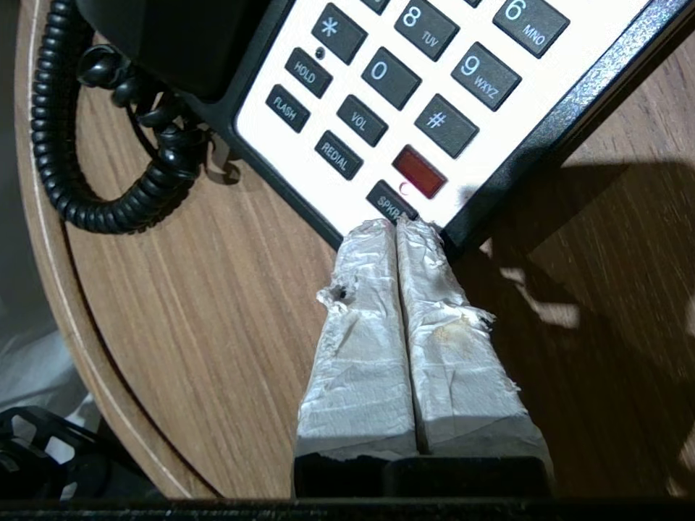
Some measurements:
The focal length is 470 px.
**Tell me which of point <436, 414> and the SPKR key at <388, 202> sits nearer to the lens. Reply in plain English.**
Should be point <436, 414>.

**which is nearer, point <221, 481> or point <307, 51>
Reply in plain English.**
Point <307, 51> is closest.

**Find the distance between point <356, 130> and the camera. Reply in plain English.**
About 13.7 cm from the camera.

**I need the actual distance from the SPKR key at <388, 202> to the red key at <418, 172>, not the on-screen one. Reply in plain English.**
1.3 cm or so.

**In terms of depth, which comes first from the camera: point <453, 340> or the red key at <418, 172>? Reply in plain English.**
That's point <453, 340>.

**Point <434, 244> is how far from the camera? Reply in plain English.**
Approximately 11.3 cm.

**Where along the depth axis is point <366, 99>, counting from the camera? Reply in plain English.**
13.4 cm.

